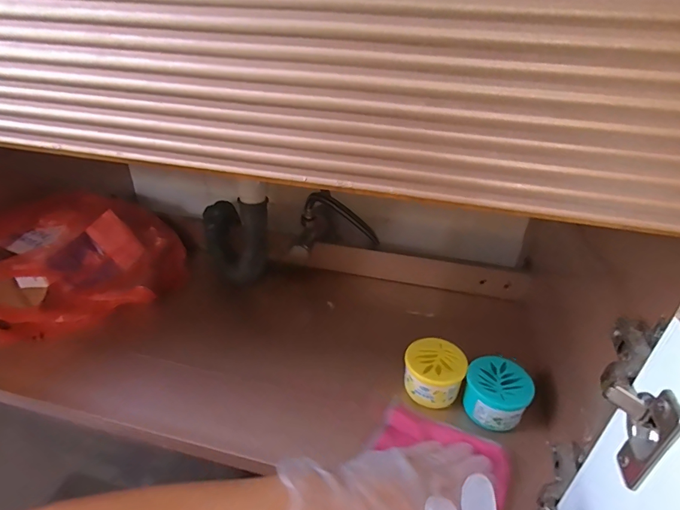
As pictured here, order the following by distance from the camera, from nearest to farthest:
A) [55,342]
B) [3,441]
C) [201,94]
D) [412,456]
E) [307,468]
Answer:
[201,94] → [307,468] → [412,456] → [55,342] → [3,441]

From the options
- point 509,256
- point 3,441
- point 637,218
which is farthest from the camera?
point 3,441

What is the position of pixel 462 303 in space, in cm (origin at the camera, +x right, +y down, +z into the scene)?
(18.1, 7.2, 59.0)

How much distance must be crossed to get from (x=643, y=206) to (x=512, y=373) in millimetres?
291

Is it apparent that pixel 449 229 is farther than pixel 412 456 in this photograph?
Yes

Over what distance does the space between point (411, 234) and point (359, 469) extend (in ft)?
1.484

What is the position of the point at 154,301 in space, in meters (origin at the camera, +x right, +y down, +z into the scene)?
(-0.263, 0.066, 0.579)

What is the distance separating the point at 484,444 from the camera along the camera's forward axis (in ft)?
1.281

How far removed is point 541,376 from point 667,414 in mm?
285

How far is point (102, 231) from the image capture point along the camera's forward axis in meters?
0.568

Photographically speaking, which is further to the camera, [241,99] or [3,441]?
[3,441]

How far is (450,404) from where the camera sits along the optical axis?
43.9 centimetres

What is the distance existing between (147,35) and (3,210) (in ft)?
1.997

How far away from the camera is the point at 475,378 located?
41.5cm

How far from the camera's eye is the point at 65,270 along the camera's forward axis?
0.534m

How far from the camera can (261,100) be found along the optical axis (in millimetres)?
191

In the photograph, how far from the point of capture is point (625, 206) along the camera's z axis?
0.173 meters

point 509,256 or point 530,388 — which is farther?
point 509,256

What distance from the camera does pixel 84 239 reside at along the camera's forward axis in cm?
54.7

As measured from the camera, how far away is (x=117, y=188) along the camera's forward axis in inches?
29.97

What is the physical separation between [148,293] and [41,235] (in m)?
0.152

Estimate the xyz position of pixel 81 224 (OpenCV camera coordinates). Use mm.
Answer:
(-345, -41, 546)
